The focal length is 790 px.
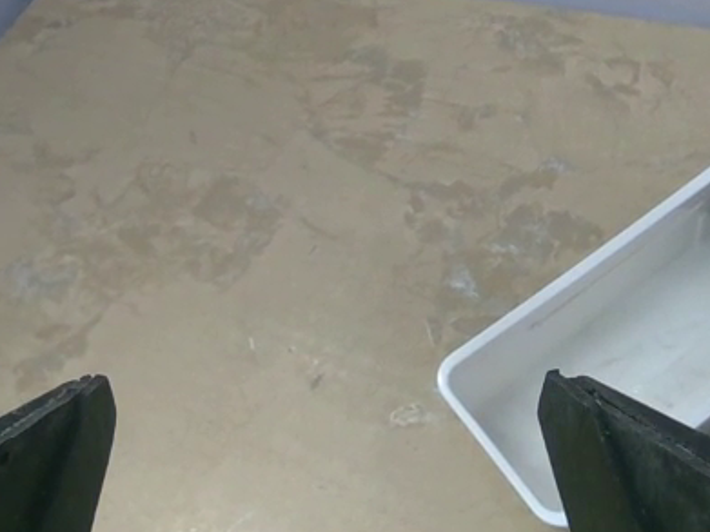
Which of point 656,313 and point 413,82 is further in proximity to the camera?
point 413,82

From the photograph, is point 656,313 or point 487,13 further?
point 487,13

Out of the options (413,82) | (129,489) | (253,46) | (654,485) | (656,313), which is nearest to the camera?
(654,485)

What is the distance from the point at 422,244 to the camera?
513 millimetres

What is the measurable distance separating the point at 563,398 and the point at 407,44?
1.655 ft

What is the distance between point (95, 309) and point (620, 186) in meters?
0.364

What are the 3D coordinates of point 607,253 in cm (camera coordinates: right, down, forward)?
(12.9, -0.7, 40.7)

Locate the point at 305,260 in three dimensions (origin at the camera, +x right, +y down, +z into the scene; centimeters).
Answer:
(-3.3, -0.4, 52.9)

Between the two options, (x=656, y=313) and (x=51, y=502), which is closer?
(x=51, y=502)

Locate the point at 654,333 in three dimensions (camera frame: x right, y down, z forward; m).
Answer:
(0.165, 0.037, 0.441)

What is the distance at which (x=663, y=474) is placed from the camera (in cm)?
9.9

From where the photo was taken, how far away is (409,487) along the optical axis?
1.438ft

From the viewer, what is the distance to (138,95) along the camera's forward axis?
2.156ft

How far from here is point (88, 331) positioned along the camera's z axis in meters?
0.547

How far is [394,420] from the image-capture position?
46.0 cm

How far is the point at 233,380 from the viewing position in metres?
0.499

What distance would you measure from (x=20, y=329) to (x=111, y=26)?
0.308 m

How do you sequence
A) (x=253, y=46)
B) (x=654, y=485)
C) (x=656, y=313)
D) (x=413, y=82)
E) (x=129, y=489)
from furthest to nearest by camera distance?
1. (x=253, y=46)
2. (x=413, y=82)
3. (x=129, y=489)
4. (x=656, y=313)
5. (x=654, y=485)

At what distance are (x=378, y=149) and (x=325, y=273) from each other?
102mm

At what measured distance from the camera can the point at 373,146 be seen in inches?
22.20

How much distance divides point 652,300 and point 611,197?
0.077 metres

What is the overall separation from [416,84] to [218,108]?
161 mm

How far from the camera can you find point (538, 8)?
23.21 inches
